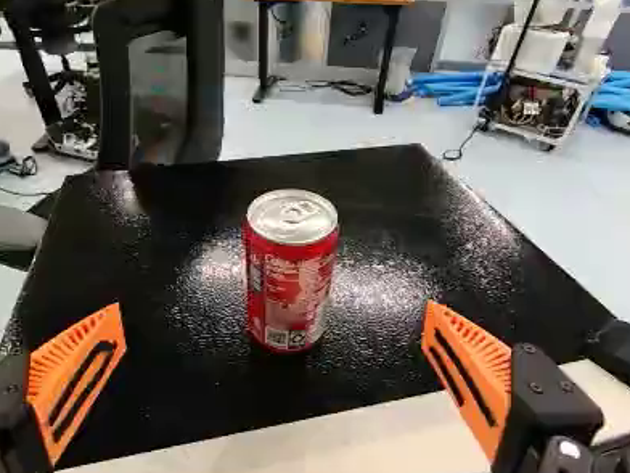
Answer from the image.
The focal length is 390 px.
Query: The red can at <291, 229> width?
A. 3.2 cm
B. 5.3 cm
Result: B
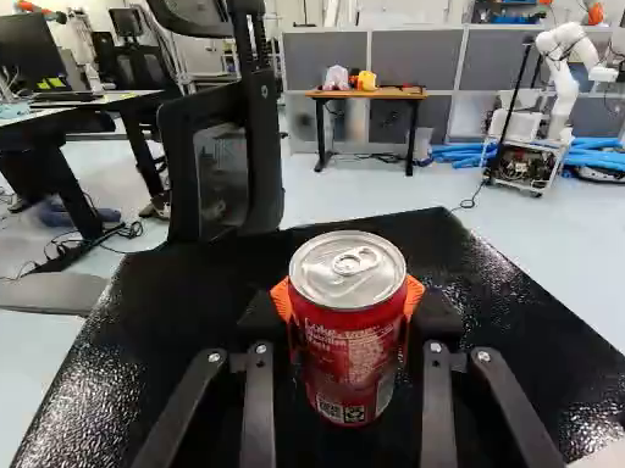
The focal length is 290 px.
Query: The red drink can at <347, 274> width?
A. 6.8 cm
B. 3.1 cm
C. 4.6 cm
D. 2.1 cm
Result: C
